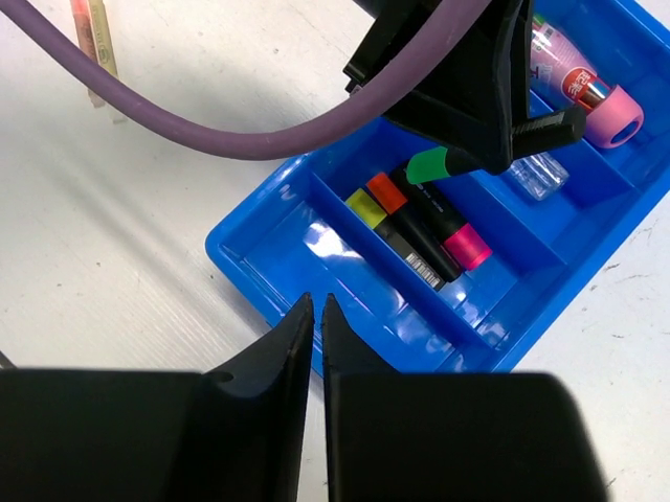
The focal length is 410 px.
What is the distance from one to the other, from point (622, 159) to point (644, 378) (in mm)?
192

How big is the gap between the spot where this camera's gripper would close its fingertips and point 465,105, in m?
0.12

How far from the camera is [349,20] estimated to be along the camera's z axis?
37.6 centimetres

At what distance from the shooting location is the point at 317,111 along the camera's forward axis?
36.4 cm

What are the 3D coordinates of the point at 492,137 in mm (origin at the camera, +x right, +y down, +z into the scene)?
(79, -60, 205)

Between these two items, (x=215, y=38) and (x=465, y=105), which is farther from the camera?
(x=215, y=38)

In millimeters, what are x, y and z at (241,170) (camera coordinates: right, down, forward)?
(-81, -74, 353)

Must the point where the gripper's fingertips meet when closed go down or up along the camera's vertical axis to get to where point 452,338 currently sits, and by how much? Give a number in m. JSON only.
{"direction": "down", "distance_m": 0.050}

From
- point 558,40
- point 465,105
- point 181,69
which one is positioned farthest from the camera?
point 181,69

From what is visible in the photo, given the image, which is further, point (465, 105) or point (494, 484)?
point (465, 105)

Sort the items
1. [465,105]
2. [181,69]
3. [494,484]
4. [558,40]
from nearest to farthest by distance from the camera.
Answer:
[494,484], [465,105], [558,40], [181,69]

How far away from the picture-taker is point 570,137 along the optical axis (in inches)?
7.86

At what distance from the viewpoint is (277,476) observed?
68mm

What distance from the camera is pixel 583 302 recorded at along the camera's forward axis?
0.35 metres

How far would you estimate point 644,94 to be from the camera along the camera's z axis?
1.077ft

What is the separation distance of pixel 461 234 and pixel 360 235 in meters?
0.08

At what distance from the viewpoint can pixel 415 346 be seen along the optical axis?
33.8 centimetres

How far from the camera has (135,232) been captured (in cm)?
34.3

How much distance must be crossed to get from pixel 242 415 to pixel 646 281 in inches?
16.64

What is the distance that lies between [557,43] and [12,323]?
498 mm

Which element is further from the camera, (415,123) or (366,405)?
(415,123)

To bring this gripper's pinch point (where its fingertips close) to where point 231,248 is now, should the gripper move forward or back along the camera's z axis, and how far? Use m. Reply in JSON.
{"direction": "forward", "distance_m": 0.142}

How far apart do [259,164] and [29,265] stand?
0.21m

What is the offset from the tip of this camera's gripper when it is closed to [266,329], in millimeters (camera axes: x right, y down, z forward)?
(-51, 44, 189)

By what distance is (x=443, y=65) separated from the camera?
0.594 feet

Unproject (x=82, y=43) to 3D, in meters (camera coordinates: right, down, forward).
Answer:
(-0.222, -0.188, 0.356)

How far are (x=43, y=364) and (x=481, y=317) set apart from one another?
1.179 ft
